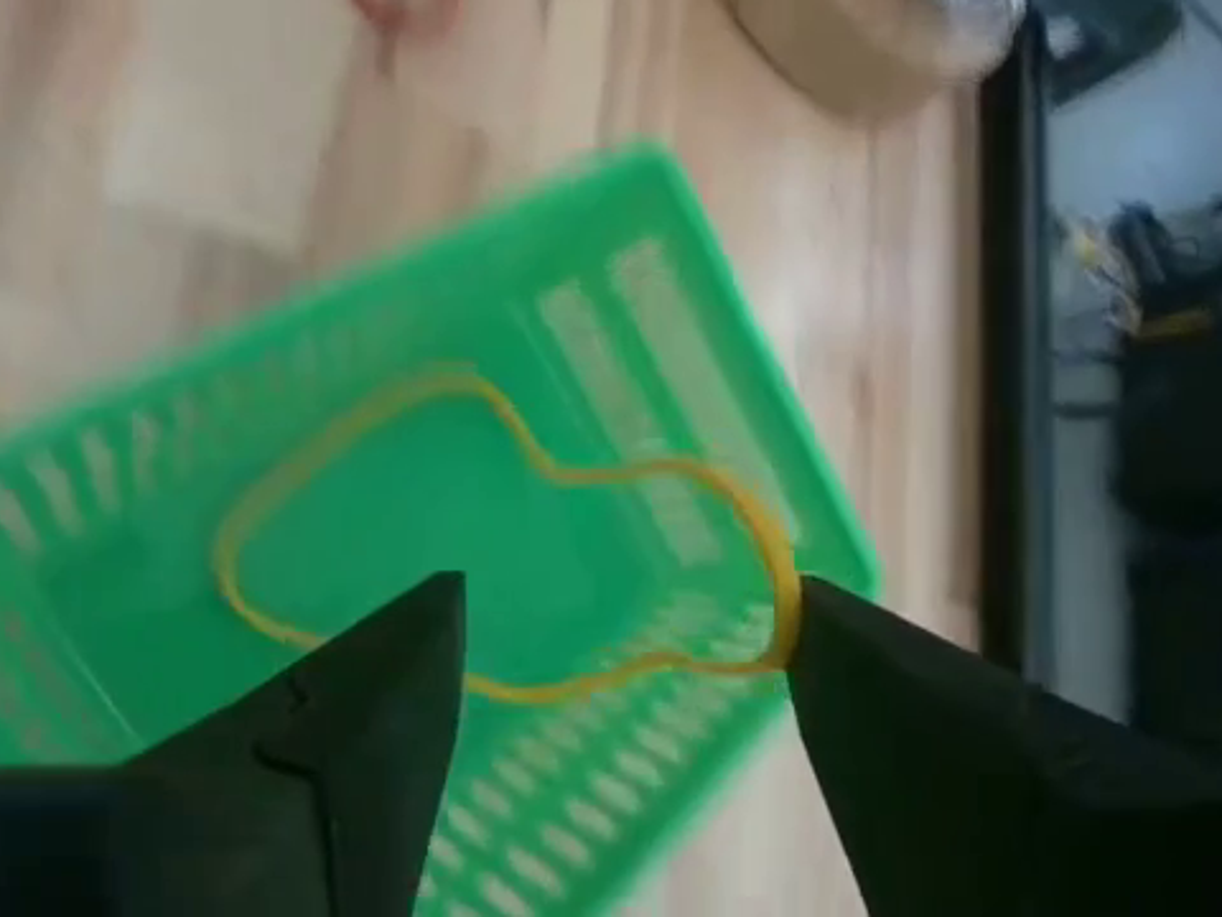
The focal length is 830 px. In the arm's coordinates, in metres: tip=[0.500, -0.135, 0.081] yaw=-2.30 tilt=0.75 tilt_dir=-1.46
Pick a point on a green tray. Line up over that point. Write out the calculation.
Green tray: at (80, 571)
Spot straight below the gripper: (403, 606)
Gap right in the image ≈ -0.063 m
Gap up in the image ≈ 0.006 m
Image right, in the arm's axes = (cos(yaw), sin(yaw)) = (cos(-2.30), sin(-2.30)) = (-0.666, -0.746)
Image up, in the arm's axes = (-sin(yaw), cos(yaw)) = (0.746, -0.666)
Move = gap right × image right + gap up × image up = -0.063 × (-0.666, -0.746) + 0.006 × (0.746, -0.666) = (0.046, 0.043) m
Target = tip + move = (0.500, -0.135) + (0.046, 0.043) = (0.546, -0.092) m
Distance to move = √(0.046² + 0.043²) = 0.063 m
Lined up to begin with (within 0.02 m)? 0.063 ≥ 0.02, so no
